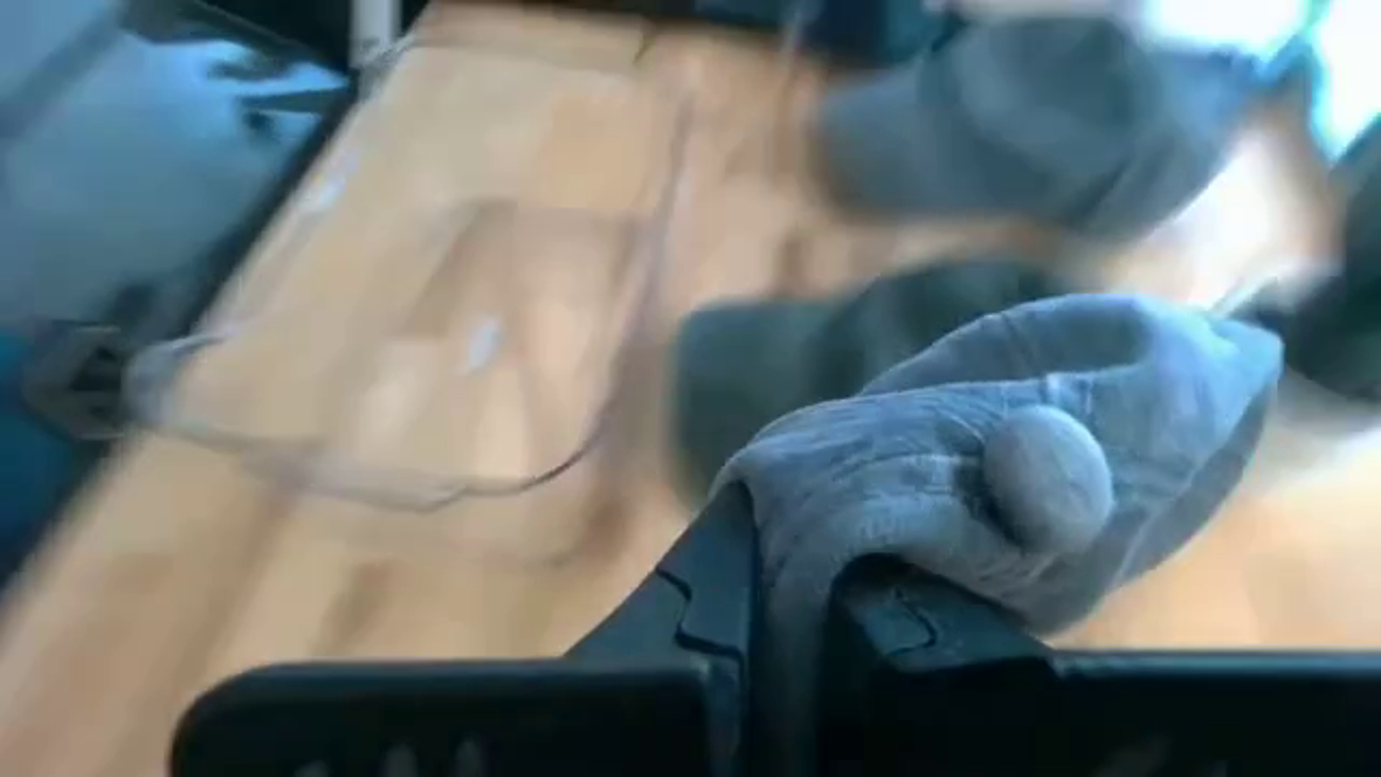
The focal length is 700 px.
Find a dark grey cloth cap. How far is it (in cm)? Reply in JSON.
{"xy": [1062, 126], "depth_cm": 45.3}
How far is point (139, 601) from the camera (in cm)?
30.4
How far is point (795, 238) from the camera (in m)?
0.46
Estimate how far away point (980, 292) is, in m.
0.38
